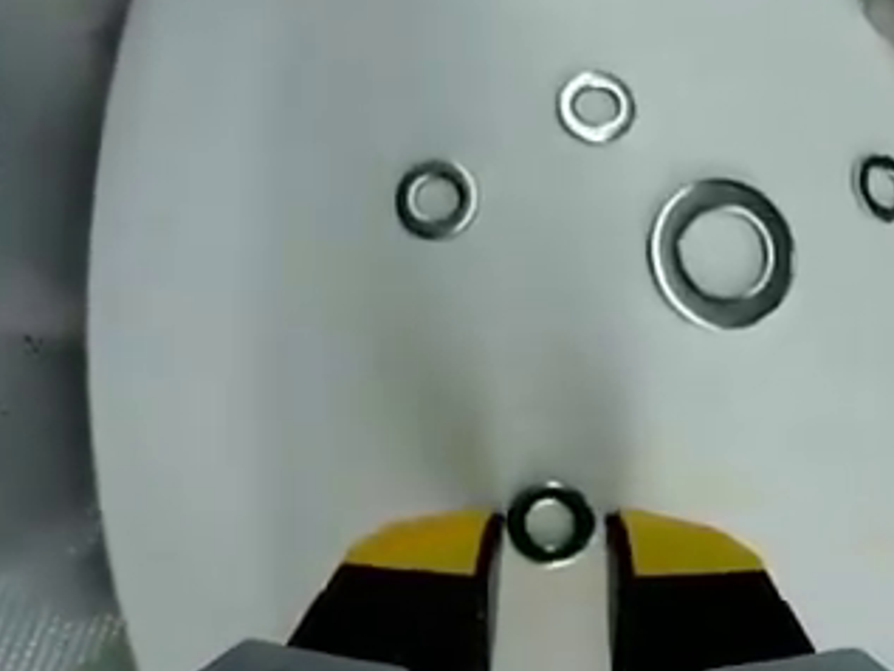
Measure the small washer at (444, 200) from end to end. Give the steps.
Physical size ≈ 1.9 cm
Endpoints: (396, 200), (478, 200)
Size in the image = 478 − 396 = 82 px
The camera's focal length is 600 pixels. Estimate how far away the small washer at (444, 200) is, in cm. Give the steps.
Distance from the camera = focal length × physical size ÷ size in the image = 600 × 1.9 ÷ 82 = 13.9 cm
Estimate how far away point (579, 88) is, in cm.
14.3
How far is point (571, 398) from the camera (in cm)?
12.7
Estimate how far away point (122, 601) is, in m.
0.11
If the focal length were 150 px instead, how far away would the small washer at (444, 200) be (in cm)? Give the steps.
Distance from the camera = focal length × physical size ÷ size in the image = 150 × 1.9 ÷ 82 = 3.5 cm
